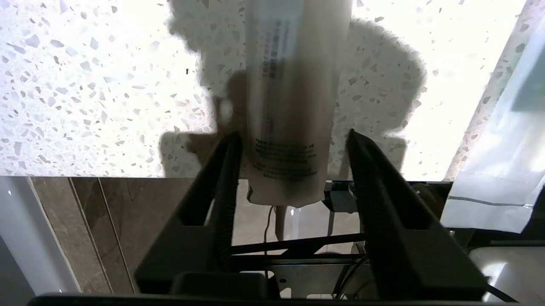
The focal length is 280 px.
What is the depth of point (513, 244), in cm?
26.9
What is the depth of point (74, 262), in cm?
51.9
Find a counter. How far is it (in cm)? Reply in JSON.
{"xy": [85, 85], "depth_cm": 11.7}
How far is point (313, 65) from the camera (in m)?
0.11
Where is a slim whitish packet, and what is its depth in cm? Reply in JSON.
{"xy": [289, 106], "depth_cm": 11.4}
